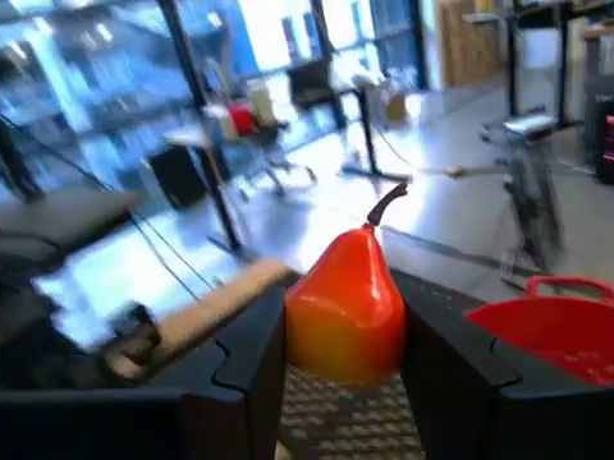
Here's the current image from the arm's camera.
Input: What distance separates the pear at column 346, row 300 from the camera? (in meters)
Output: The camera is 0.094 meters from the pear at column 346, row 300.
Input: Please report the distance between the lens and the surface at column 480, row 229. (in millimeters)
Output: The surface at column 480, row 229 sits about 2273 millimeters away.
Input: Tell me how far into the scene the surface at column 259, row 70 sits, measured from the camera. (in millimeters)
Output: 3766 millimeters from the camera.
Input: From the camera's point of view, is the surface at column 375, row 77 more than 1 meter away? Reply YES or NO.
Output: YES.
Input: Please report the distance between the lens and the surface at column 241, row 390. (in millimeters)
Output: The camera is 59 millimeters from the surface at column 241, row 390.
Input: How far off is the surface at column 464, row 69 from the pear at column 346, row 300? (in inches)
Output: About 218.4 inches, straight-line.
